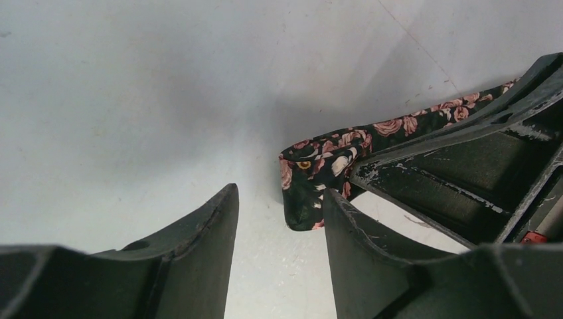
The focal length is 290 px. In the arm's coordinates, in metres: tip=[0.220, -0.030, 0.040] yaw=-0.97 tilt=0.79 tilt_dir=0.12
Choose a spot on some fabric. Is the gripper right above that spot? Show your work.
Fabric: at (317, 161)
Spot straight below the gripper: (255, 178)
Offset right in the image ≈ 0.025 m
Offset up in the image ≈ 0.014 m
Image right, in the arm's axes = (cos(yaw), sin(yaw)) = (cos(-0.97), sin(-0.97)) = (0.565, -0.825)
Image up, in the arm's axes = (-sin(yaw), cos(yaw)) = (0.825, 0.565)
Move = offset right * image right + offset up * image up = 0.025 * (0.565, -0.825) + 0.014 * (0.825, 0.565) = (0.026, -0.013) m
Goal = tip + move = (0.220, -0.030) + (0.026, -0.013) = (0.246, -0.043) m
Distance to move = sqrt(0.026^2 + (-0.013)^2) = 0.029 m
Lined up (within 0.02 m)? 0.029 >= 0.02, so no
